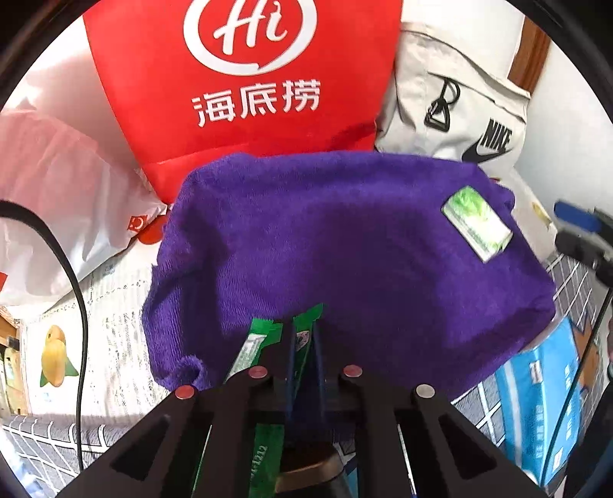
Please report the distance between the lens and pixel x=163, y=268. Give it in inches.

Pixel x=163, y=268 sits about 4.9 inches away.

What distance separates pixel x=163, y=268 from pixel x=116, y=282 (inches)?

Somewhere around 3.8 inches.

Is pixel x=350, y=456 set back farther from the camera than pixel x=326, y=372? (Y/N)

Y

What is the distance between the camera and pixel x=116, y=282 (inches)?

Roughly 6.5 inches from the viewpoint.

what depth is pixel x=143, y=144 at
Give it in inches.

Roughly 5.6 inches.

Determine whether pixel x=476, y=236 is positioned at a distance of less than 3.2 inches from the camera. (Y/N)

N

How far from the camera would you say pixel x=424, y=306 is (inches)?

6.5 inches from the camera.

